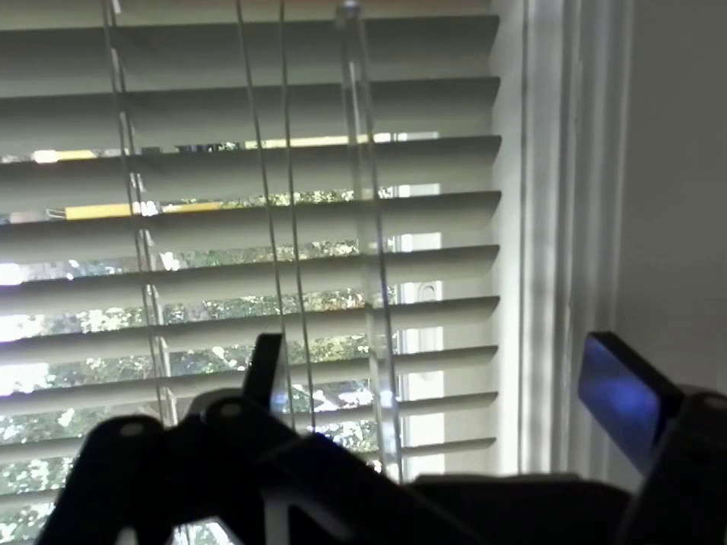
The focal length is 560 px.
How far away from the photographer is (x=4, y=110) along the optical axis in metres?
0.175

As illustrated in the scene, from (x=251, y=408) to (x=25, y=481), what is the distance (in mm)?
157

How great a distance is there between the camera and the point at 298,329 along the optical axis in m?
0.212

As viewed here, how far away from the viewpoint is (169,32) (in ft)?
0.575

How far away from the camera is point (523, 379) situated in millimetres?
230

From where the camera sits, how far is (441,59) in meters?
0.196

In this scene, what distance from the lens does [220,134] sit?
7.50 inches

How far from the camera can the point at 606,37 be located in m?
0.187

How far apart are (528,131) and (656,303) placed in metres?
0.077

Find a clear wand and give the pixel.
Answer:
[375, 249]

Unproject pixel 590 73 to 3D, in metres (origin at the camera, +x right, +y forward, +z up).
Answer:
(0.075, 0.191, 0.067)

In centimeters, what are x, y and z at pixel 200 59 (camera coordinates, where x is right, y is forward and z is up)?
(-5.3, 18.0, 7.0)

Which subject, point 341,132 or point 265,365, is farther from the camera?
point 341,132

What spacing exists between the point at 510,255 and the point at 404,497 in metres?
0.151

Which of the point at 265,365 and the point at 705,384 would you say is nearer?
the point at 265,365

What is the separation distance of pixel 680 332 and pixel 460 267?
8.1 cm

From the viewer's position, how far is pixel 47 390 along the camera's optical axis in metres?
0.205

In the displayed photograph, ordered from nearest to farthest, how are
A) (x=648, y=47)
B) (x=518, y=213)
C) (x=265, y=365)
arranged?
(x=265, y=365)
(x=648, y=47)
(x=518, y=213)
